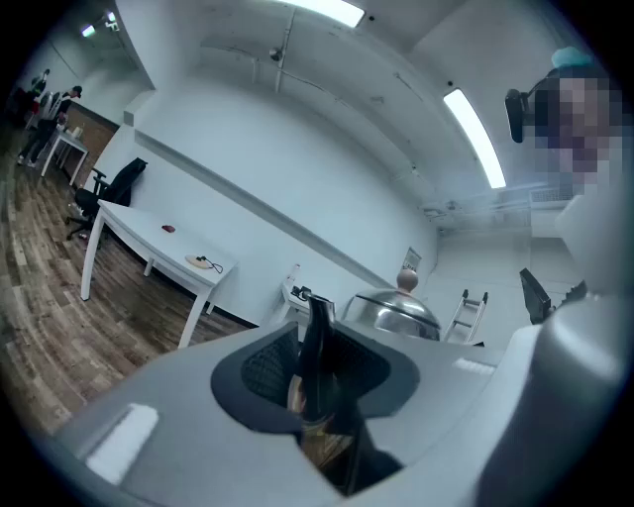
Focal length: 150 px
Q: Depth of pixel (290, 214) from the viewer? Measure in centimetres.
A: 166.3 cm
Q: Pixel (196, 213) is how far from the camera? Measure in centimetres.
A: 143.9 cm
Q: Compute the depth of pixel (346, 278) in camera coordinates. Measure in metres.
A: 2.092 m
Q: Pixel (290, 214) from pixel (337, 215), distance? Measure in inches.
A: 23.3 in
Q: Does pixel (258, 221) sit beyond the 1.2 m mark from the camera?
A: yes
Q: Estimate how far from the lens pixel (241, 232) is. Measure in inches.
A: 63.9 in
